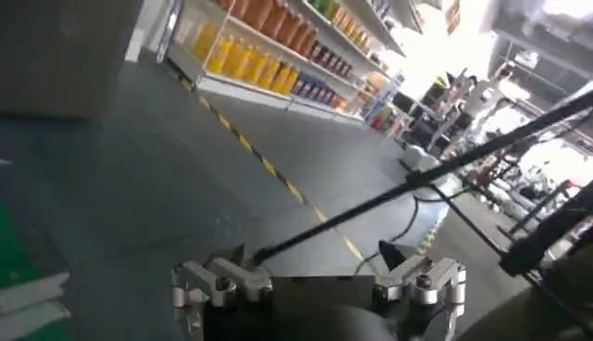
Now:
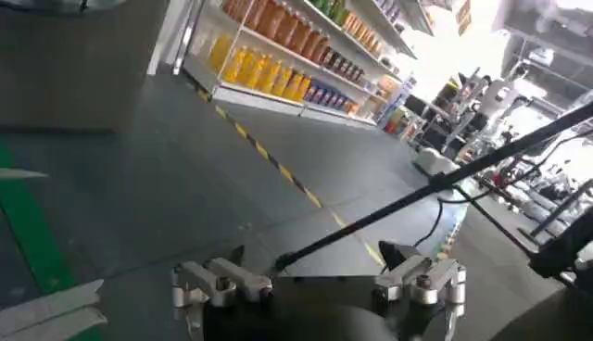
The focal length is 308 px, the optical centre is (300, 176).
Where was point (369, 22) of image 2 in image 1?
[358, 17]
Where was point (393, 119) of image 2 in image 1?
[381, 116]
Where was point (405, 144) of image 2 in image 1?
[392, 141]
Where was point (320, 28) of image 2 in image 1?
[308, 21]
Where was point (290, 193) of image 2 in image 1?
[273, 187]
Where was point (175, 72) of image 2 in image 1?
[159, 60]
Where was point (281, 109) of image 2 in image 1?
[267, 102]
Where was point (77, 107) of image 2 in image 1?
[48, 91]
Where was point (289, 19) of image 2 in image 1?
[277, 11]
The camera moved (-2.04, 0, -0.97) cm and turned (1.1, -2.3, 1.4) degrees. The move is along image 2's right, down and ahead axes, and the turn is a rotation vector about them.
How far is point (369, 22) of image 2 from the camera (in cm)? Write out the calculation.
Same point in image 1: (358, 17)
Lens distortion: small
With the camera's turn undone = (358, 17) rotated by (-1.1, 2.3, -1.4) degrees = (366, 22)
Disparity in x = 366 - 369 = -3 px, too small to triangulate
Depth ≈ 274.0 cm
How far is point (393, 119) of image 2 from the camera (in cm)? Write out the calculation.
Same point in image 1: (381, 116)
Lens distortion: small
With the camera's turn undone = (381, 116) rotated by (-1.1, 2.3, -1.4) degrees = (393, 119)
Disparity in x = 393 - 393 = 0 px, too small to triangulate
Depth ≈ 450.8 cm
